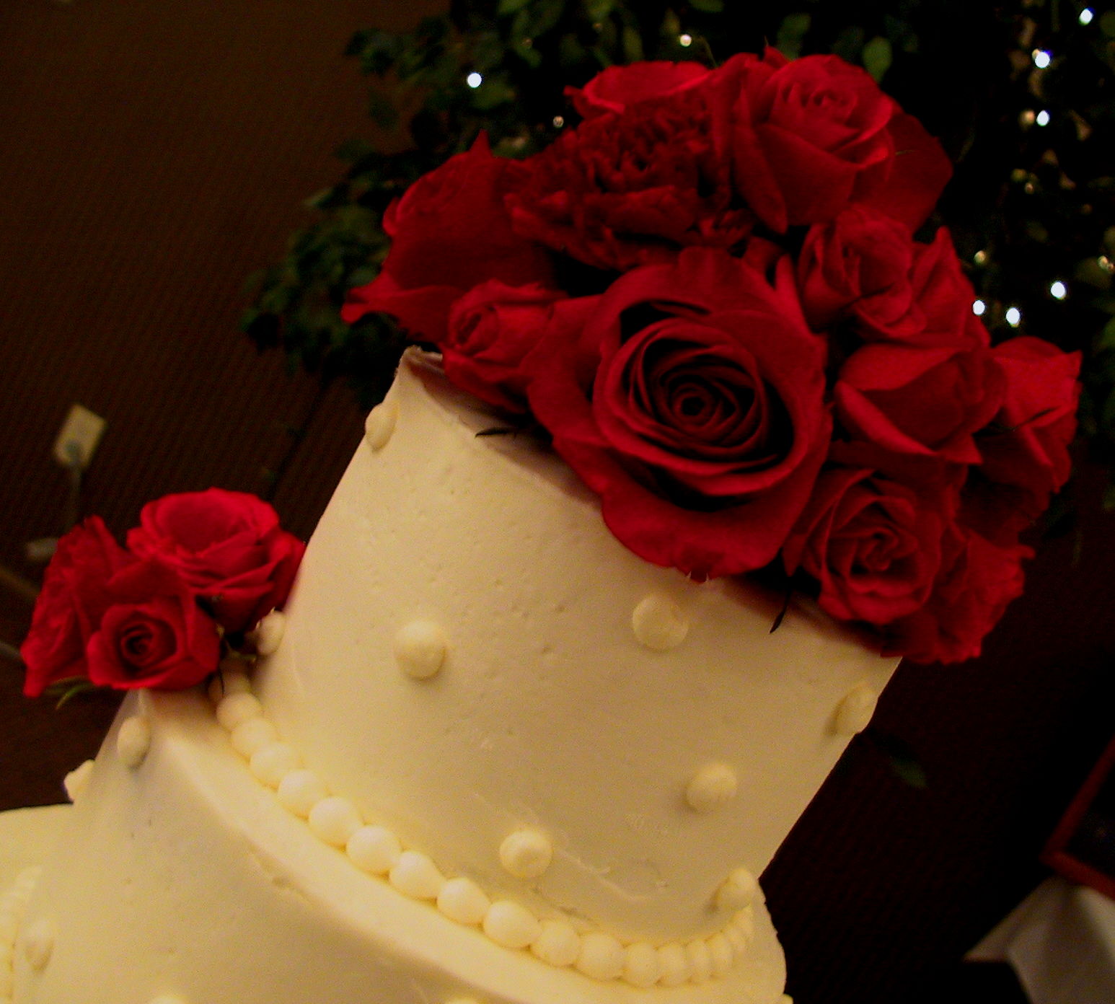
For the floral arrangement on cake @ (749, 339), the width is 0.178m.
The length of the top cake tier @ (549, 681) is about 0.157m.
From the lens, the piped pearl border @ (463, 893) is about 0.424m away.
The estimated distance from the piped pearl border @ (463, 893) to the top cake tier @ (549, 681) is 0.067m.
